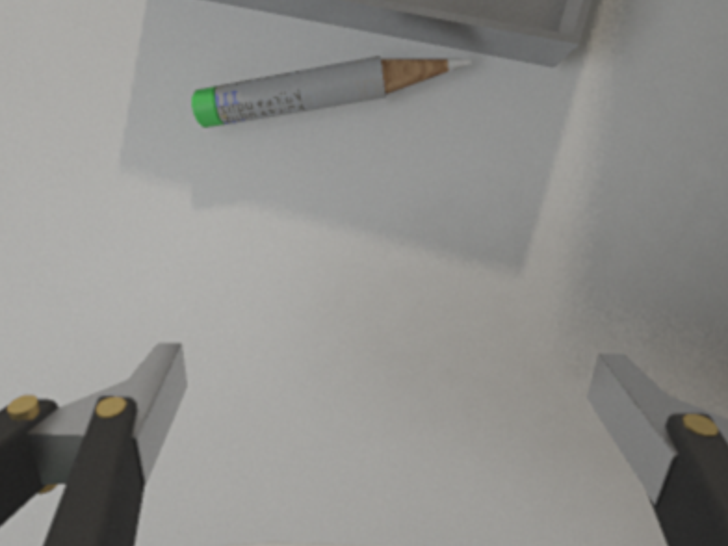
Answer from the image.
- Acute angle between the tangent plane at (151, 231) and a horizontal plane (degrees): 0
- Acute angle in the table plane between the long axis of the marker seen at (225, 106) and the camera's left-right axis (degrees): 7
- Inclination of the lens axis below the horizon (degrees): 80
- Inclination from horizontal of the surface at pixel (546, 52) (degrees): 90
